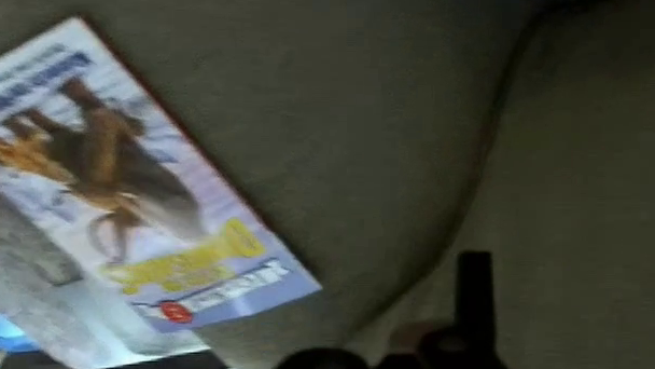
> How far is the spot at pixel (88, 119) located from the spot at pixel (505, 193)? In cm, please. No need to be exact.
about 27 cm
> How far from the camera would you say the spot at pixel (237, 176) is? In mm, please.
about 510 mm
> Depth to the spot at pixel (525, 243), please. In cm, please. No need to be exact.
about 50 cm
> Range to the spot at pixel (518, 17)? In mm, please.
about 597 mm
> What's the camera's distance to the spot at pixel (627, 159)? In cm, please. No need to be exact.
about 48 cm
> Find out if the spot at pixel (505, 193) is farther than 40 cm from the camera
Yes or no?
yes
